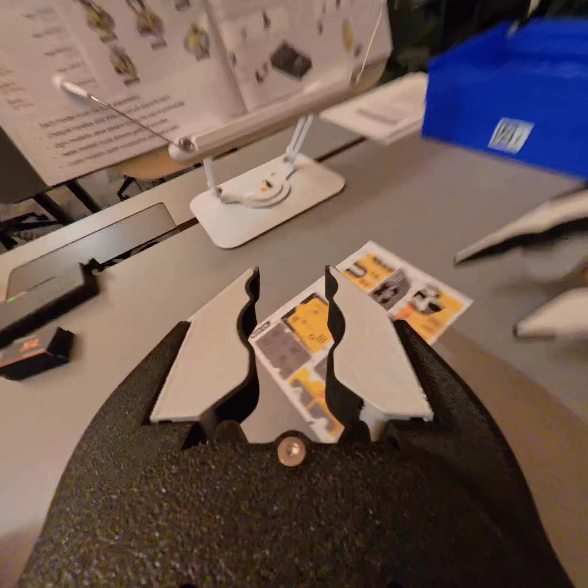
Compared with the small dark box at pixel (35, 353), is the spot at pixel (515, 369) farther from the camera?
No

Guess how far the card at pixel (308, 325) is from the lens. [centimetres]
Around 25.5 cm

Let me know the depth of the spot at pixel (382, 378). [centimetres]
Around 7.2 cm

